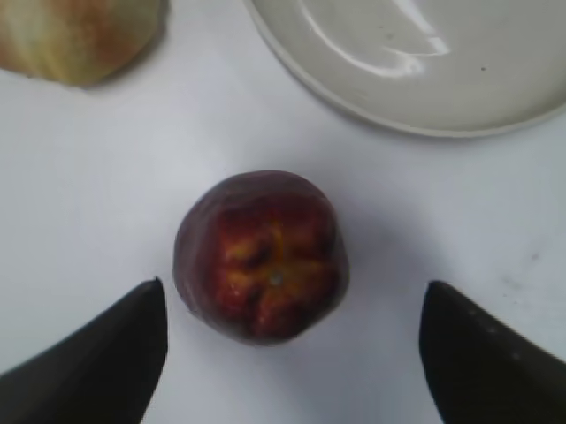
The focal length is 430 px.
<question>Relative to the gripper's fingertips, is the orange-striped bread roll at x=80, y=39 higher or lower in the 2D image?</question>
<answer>Higher</answer>
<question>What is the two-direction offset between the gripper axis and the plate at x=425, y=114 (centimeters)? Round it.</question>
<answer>Right by 6 cm; up by 4 cm</answer>
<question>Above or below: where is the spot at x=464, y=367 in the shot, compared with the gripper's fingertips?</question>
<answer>Below</answer>
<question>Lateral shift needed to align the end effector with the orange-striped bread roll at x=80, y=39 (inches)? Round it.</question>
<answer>Left by 3 in</answer>
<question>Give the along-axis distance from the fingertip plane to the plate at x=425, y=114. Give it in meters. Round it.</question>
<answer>0.10 m</answer>
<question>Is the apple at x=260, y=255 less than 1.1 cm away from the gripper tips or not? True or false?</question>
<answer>False</answer>
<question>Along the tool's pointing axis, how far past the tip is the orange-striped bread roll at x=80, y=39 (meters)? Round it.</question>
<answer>0.07 m</answer>
